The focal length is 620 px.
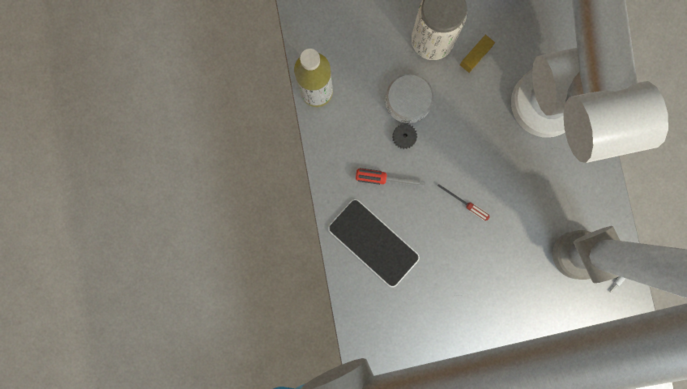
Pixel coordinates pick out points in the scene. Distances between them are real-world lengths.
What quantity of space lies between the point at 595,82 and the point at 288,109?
1.246 m

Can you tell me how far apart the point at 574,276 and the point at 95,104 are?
1586mm

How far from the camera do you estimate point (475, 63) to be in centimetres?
111.7

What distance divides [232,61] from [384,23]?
0.975m

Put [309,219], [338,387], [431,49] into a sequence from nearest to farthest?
[338,387] < [431,49] < [309,219]

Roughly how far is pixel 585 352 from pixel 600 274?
22.22 inches

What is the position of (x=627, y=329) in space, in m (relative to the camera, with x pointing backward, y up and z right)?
(-0.439, -0.095, 0.201)

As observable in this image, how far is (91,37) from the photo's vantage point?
2030mm

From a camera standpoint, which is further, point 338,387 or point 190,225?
point 190,225

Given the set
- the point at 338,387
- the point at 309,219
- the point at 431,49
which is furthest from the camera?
the point at 309,219

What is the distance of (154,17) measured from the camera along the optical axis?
203.4 centimetres

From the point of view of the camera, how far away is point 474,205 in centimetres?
110.3

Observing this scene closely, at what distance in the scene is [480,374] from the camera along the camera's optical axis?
0.480m

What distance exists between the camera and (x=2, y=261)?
6.422ft

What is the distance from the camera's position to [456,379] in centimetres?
48.9

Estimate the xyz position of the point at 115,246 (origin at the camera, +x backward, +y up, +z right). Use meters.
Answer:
(-1.958, -0.165, -0.720)

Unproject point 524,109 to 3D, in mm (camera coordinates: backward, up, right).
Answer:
(-1097, 151, 320)

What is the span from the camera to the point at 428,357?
108.9 centimetres

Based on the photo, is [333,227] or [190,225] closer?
[333,227]

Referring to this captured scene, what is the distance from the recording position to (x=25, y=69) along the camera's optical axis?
202.1 centimetres

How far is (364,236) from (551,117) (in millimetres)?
388

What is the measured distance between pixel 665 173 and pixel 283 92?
4.066 ft

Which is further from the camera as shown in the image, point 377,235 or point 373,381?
point 377,235
